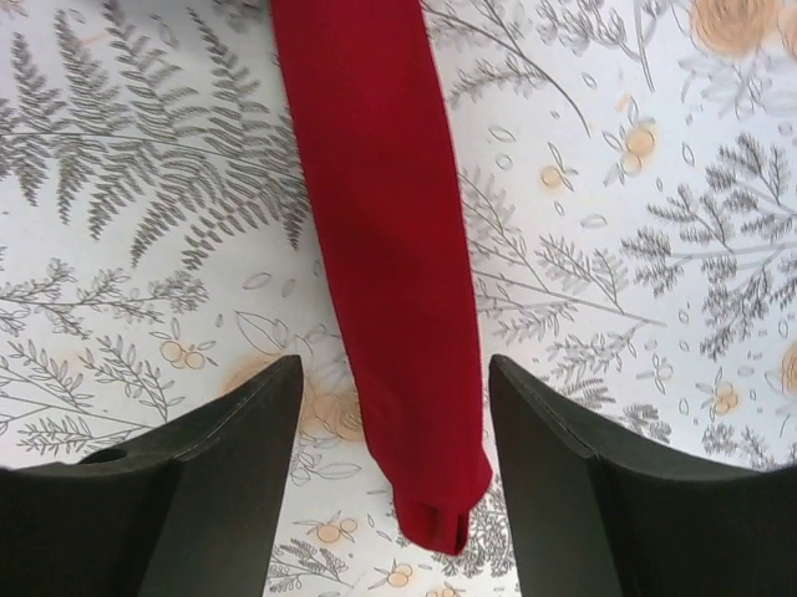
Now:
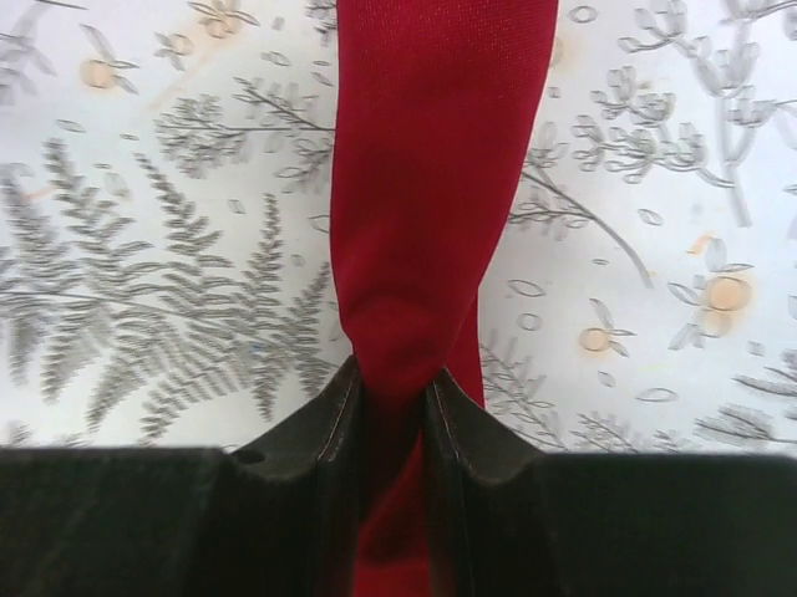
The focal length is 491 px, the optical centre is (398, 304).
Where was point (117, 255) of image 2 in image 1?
[165, 100]
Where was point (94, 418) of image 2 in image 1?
[136, 253]
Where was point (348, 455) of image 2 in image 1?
on the gripper
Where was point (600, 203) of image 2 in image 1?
[555, 69]
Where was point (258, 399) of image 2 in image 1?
[287, 230]
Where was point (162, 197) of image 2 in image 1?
[210, 48]
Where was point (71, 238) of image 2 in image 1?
[122, 82]
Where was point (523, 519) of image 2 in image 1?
on the gripper
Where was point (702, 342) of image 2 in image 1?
[624, 180]
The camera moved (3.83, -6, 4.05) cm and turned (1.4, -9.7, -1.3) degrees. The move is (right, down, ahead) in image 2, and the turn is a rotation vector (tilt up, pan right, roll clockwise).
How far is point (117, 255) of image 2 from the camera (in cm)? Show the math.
Same point in image 1: (165, 100)
Lens distortion: small
Without the rotation = (165, 100) rotated by (-1.4, 9.7, 1.3) degrees = (266, 122)
Parallax in x = 266 - 117 = 149 px
Pixels from centre = 266 - 398 = -132 px
Depth = (focal length · move right - pixels from centre · move ahead) / parallax = (491 · 3.83 - (-132) · 4.05) / 149 = (1880.53 - (-534.6)) / 149 = 2415.13 / 149 = 16.2 cm
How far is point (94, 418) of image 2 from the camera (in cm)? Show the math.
Same point in image 1: (136, 253)
Lens distortion: small
Without the rotation = (136, 253) rotated by (-1.4, 9.7, 1.3) degrees = (236, 264)
Parallax in y = 264 - 418 = -154 px
Pixels from centre = 264 - 304 = -40 px
Depth = (focal length · move down - pixels from centre · move ahead) / parallax = (491 · (-6) - (-40) · 4.05) / (-154) = (-2946 - (-162)) / (-154) = -2784 / (-154) = 18.1 cm
